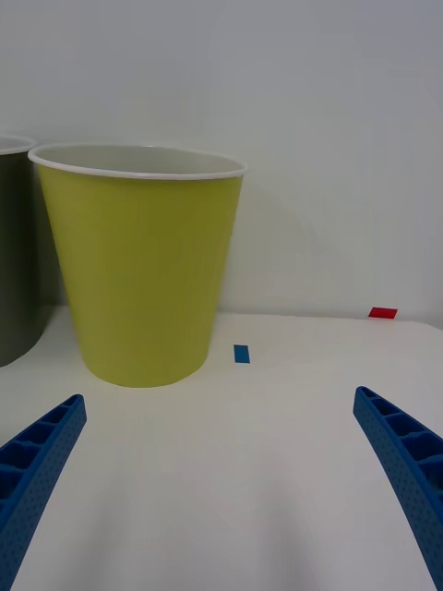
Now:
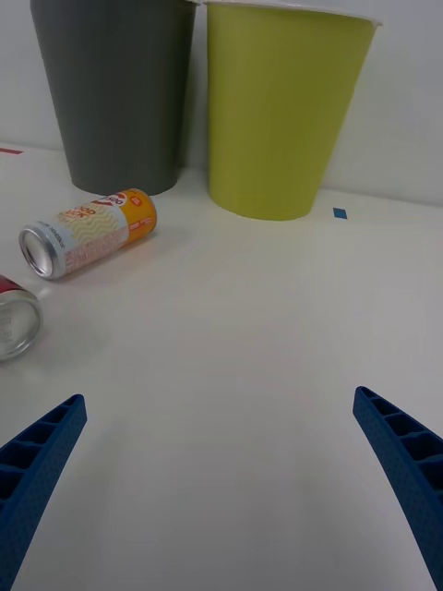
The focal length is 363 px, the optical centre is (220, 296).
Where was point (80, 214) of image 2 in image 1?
out of view
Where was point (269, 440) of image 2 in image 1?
out of view
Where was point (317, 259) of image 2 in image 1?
[211, 454]
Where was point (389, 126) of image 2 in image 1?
[283, 247]
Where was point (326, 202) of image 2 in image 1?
[225, 336]
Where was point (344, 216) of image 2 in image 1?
[246, 358]
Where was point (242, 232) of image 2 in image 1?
[116, 419]
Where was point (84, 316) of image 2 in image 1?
out of view
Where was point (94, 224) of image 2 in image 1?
out of view
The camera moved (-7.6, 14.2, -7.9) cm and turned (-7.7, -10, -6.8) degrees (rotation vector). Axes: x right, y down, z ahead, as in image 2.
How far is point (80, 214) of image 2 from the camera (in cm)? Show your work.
Same point in image 1: out of view, so can't triangulate
Depth ≈ 33.3 cm
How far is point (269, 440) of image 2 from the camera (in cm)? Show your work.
Same point in image 1: out of view, so can't triangulate
Depth ≈ 22.4 cm
